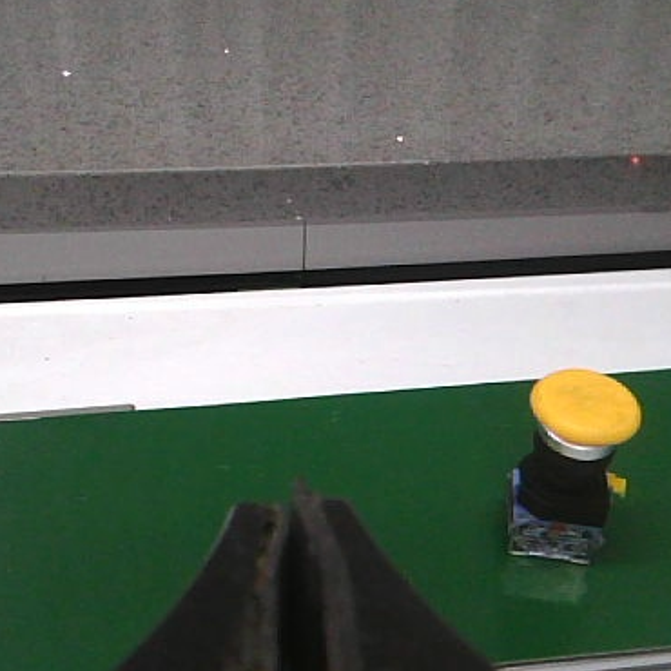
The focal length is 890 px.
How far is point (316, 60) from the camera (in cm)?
65.8
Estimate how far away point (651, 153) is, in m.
0.571
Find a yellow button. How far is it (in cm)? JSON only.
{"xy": [586, 408], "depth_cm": 31.9}
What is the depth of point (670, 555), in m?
0.360
